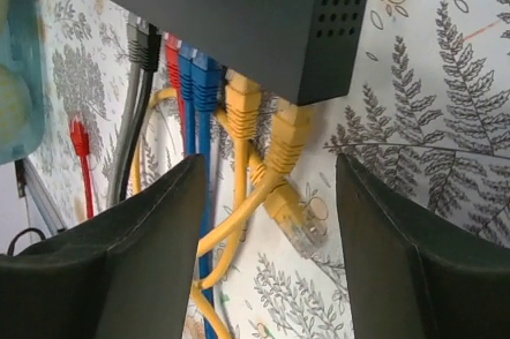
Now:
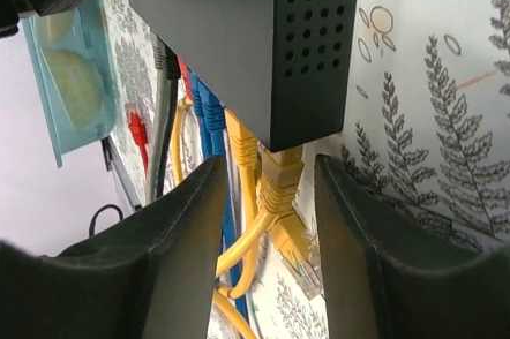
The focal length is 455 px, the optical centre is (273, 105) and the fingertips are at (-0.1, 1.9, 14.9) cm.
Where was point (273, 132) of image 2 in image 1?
[301, 87]
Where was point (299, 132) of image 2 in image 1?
[321, 88]
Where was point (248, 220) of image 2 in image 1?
[238, 200]
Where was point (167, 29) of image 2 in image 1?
[162, 17]
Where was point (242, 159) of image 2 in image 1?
[241, 132]
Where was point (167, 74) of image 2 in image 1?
[145, 66]
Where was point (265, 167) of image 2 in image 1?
[275, 131]
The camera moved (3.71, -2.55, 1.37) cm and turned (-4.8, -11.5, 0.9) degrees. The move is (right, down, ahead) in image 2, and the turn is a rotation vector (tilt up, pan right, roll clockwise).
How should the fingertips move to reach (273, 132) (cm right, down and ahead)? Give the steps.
In image 1: (301, 87)
Lens distortion: small
Without the rotation = (301, 87) rotated by (4.8, 11.5, -0.9) degrees = (395, 46)
Parallax in x = 395 - 273 = 122 px
Pixels from centre = 395 - 273 = 122 px
Depth = (focal length * move right - pixels from centre * move ahead) / parallax = (455 * 3.71 - 122 * 1.37) / 122 = (1688.05 - 167.14) / 122 = 1520.91 / 122 = 12.5 cm
Right of the camera = (x - centre x) * depth / focal length = (273 - 273) * 12.5 / 455 = 0.0 cm
Down from the camera = (y - centre y) * depth / focal length = (132 - 105) * 12.5 / 455 = 0.7 cm
From the fingertips = (right, down, depth) - fingertips = (0.0, 0.7, 12.5) - (-0.1, 1.9, 14.9) = (0.1, -1.2, -2.4) cm
Between the fingers? no
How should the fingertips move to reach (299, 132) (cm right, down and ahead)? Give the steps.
In image 1: (321, 88)
Lens distortion: small
Without the rotation = (321, 88) rotated by (4.8, 11.5, -0.9) degrees = (417, 46)
Parallax in x = 417 - 299 = 118 px
Pixels from centre = 417 - 273 = 144 px
Depth = (focal length * move right - pixels from centre * move ahead) / parallax = (455 * 3.71 - 144 * 1.37) / 118 = (1688.05 - 197.28) / 118 = 1490.77 / 118 = 12.6 cm
Right of the camera = (x - centre x) * depth / focal length = (299 - 273) * 12.6 / 455 = 0.7 cm
Down from the camera = (y - centre y) * depth / focal length = (132 - 105) * 12.6 / 455 = 0.7 cm
From the fingertips = (right, down, depth) - fingertips = (0.7, 0.7, 12.6) - (-0.1, 1.9, 14.9) = (0.8, -1.2, -2.3) cm
Between the fingers? no
